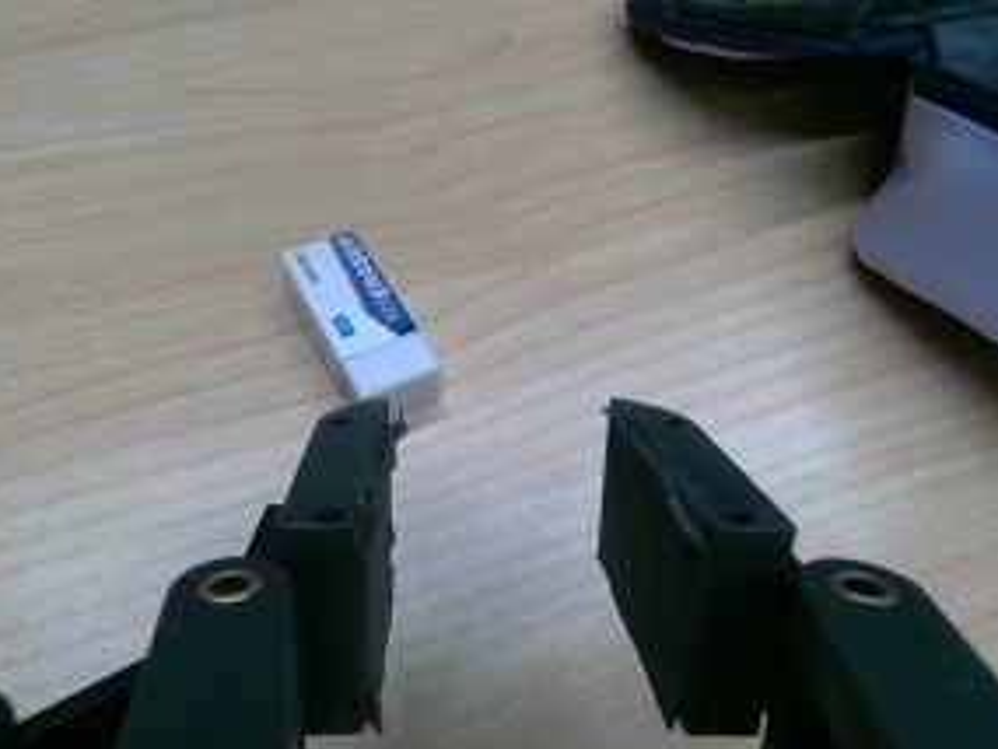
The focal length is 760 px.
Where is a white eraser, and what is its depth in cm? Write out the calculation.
Pixel: (344, 299)
Endpoints: (321, 350), (398, 302)
Span in the image = sqrt((398 - 321)**2 + (350 - 302)**2) = 91 px
True span ~ 1.8 cm
Distance = focal length * true span / span in the image = 760 * 1.8 / 91 = 15.0 cm
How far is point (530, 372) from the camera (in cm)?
15.9
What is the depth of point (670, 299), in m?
0.170
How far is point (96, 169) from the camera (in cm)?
19.5
